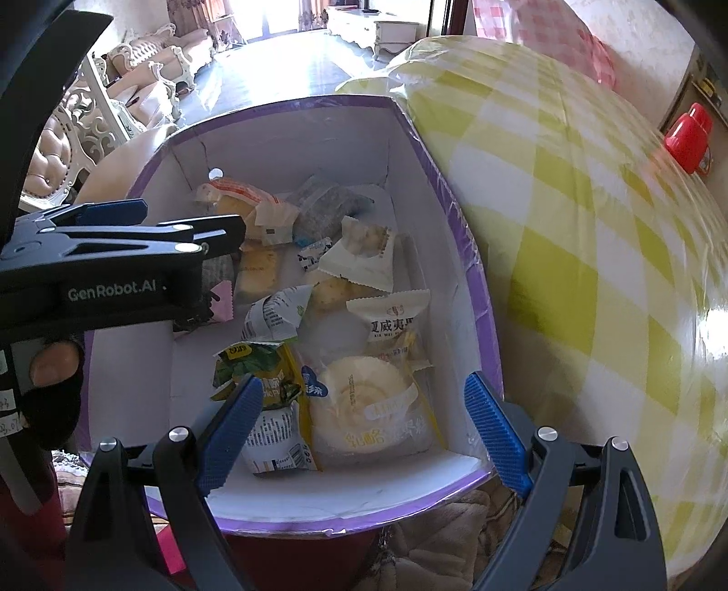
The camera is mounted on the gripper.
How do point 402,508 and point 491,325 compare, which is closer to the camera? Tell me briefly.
Point 402,508.
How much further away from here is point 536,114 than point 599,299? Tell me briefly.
9.3cm farther.
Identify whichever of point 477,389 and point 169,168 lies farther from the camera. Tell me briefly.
Point 169,168 is the farther one.
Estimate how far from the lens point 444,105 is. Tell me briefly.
19.8cm.
